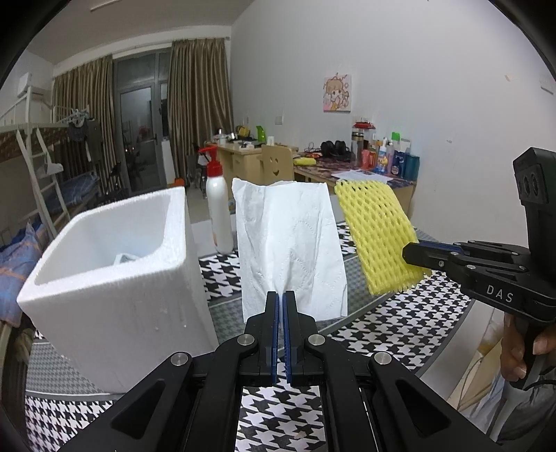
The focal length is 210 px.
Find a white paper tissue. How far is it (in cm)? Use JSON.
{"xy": [290, 243], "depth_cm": 13.8}
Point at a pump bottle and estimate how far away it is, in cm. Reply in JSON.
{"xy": [217, 212], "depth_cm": 35.3}
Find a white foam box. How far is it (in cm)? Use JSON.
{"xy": [115, 278], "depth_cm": 10.0}
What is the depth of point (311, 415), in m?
0.159
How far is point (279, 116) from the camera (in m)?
2.010
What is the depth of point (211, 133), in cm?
319.5
